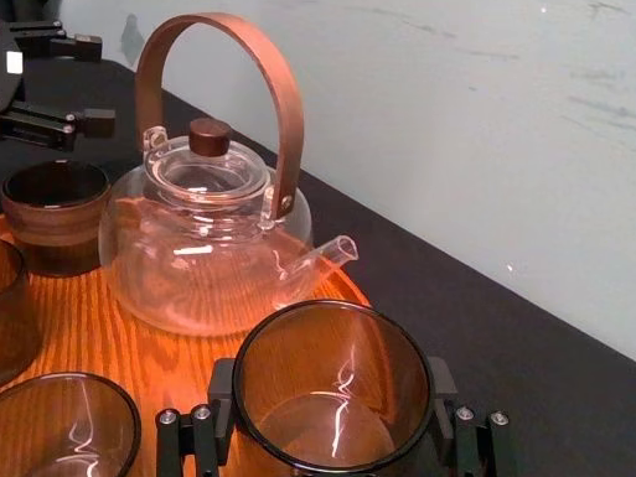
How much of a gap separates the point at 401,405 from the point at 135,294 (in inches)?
7.26

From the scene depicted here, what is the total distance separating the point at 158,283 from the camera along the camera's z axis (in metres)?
0.290

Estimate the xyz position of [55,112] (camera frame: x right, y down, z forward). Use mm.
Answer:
(-161, -78, 295)

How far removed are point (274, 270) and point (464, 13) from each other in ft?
0.840

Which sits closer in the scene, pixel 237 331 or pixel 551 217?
pixel 237 331

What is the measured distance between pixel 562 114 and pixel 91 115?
32.6 centimetres

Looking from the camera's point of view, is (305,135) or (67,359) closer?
(67,359)

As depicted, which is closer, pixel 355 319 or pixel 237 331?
pixel 355 319

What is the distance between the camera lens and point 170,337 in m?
0.312

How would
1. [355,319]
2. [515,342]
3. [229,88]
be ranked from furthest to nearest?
[229,88]
[515,342]
[355,319]

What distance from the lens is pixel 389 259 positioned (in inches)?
16.92

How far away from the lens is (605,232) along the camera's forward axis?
36.1 centimetres

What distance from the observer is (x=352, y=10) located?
1.472 feet

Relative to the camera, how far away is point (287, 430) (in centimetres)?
18.9

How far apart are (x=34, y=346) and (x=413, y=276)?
28.0 cm

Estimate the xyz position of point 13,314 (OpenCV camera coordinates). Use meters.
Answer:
(-0.159, 0.039, 0.251)

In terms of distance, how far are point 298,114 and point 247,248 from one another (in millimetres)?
84

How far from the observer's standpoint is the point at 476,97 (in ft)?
1.296

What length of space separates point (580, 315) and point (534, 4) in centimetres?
24.2

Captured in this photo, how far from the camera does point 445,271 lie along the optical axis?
0.425 metres

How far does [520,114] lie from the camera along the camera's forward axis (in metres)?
0.376

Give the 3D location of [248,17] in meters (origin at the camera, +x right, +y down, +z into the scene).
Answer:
(-0.078, -0.250, 0.544)

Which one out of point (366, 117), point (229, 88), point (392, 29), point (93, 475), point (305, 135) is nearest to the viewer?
point (93, 475)
